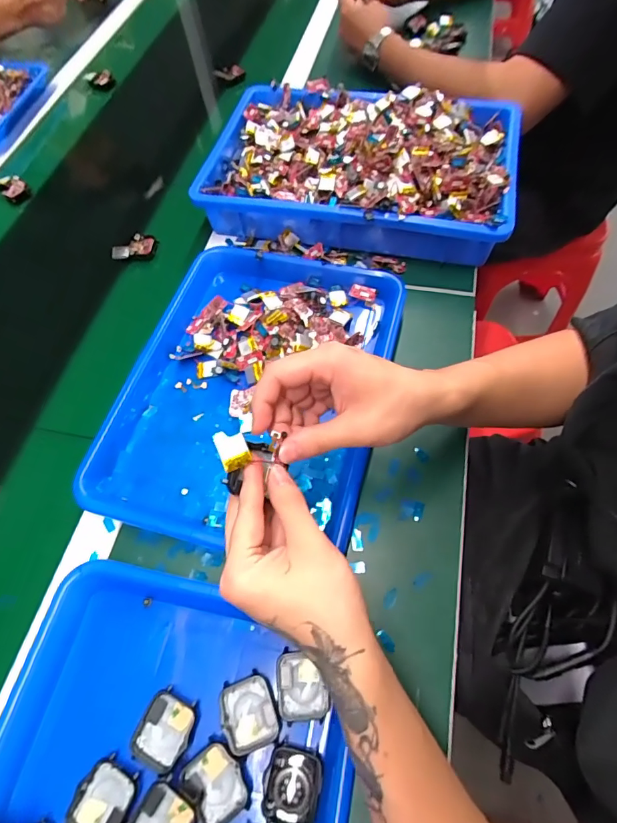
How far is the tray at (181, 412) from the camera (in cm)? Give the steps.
Endpoints: (277, 254), (206, 549)
Physical size ≈ 30.5 cm
Size in the image = √((277 - 206)² + (549 - 254)²) = 303 px
Focal length ≈ 430 px
Depth = focal length × physical size / size in the image = 430 × 30.5 / 303 = 43.3 cm
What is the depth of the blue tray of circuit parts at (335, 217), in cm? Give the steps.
Endpoints: (189, 188), (515, 211)
Physical size ≈ 41.9 cm
Size in the image = √((515 - 189)² + (211 - 188)²) = 327 px
Depth = focal length × physical size / size in the image = 430 × 41.9 / 327 = 55.1 cm
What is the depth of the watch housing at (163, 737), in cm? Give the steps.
Endpoints: (185, 701), (143, 764)
Physical size ≈ 5.5 cm
Size in the image = √((185 - 143)² + (764 - 701)²) = 76 px
Depth = focal length × physical size / size in the image = 430 × 5.5 / 76 = 31.1 cm
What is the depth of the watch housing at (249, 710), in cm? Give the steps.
Endpoints: (237, 681), (260, 748)
Physical size ≈ 5.1 cm
Size in the image = √((260 - 237)² + (748 - 681)²) = 71 px
Depth = focal length × physical size / size in the image = 430 × 5.1 / 71 = 30.9 cm
